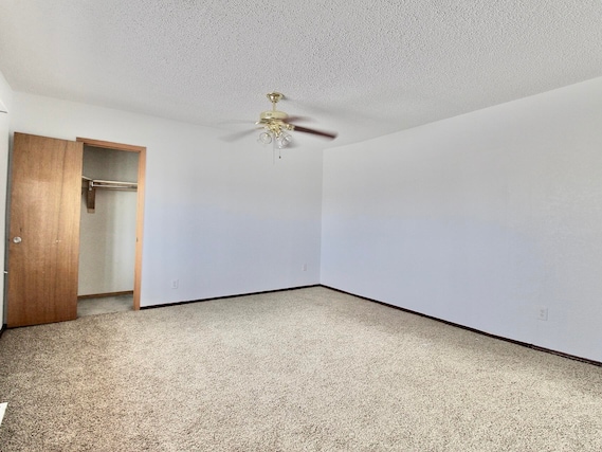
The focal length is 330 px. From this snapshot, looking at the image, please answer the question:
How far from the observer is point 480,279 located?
3.66 m

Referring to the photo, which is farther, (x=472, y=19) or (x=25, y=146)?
(x=25, y=146)

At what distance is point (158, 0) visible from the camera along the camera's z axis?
1.93 m

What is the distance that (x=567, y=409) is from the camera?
2161mm

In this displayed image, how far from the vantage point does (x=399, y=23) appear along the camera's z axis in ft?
6.93

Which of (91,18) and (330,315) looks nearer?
(91,18)

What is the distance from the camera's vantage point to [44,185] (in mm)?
3446

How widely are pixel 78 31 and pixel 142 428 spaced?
2.58 m

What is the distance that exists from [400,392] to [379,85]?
8.38ft

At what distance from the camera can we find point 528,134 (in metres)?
3.30

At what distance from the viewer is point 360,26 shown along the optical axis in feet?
7.07

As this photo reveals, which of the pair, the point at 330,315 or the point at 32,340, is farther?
the point at 330,315

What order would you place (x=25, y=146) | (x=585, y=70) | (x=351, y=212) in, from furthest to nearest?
(x=351, y=212), (x=25, y=146), (x=585, y=70)

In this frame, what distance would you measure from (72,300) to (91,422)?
222 cm

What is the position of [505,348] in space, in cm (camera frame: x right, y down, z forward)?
(195, 117, 320)

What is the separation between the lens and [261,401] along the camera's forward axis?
2137 mm

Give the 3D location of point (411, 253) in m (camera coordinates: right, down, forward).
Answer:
(1.45, 0.37, 4.41)

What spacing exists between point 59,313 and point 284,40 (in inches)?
141

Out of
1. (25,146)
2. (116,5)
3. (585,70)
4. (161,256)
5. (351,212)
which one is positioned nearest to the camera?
(116,5)

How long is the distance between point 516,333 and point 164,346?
11.2 ft

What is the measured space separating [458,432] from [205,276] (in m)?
3.58

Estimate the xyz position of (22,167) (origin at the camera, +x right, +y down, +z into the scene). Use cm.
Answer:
(-283, -59, 333)

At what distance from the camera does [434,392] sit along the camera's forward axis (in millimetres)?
2323
